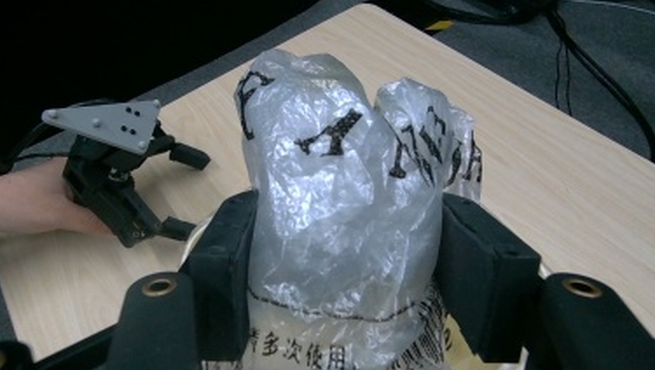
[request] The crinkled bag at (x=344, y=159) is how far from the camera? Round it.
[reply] The camera is 0.09 m from the crinkled bag at (x=344, y=159).
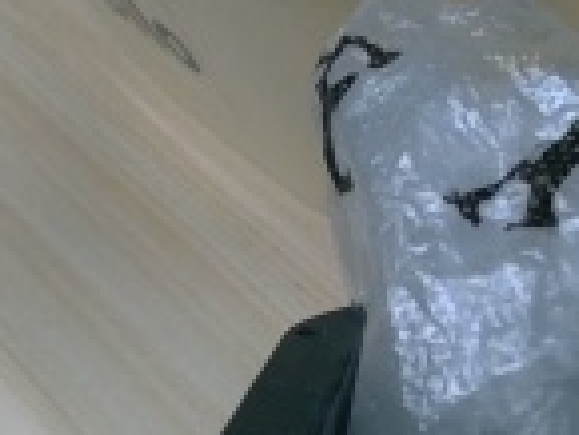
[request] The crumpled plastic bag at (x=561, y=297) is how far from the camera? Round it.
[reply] The camera is 0.08 m from the crumpled plastic bag at (x=561, y=297).
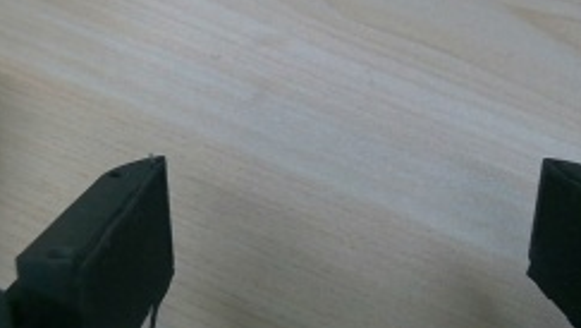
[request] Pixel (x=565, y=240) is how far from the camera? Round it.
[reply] The camera is 0.08 m from pixel (x=565, y=240).
